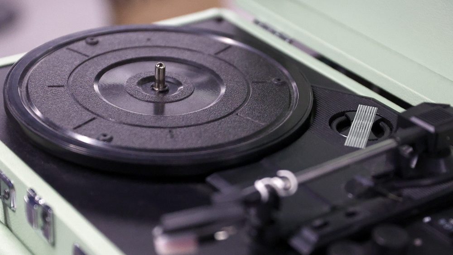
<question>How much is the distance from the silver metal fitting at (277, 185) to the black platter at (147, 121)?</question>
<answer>About 5 inches.</answer>
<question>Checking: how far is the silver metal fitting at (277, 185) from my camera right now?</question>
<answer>About 20 inches.</answer>
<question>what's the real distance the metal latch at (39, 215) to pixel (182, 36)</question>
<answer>About 8 inches.</answer>
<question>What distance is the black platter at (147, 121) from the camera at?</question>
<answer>About 23 inches.</answer>
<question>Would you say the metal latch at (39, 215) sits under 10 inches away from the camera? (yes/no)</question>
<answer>No.</answer>
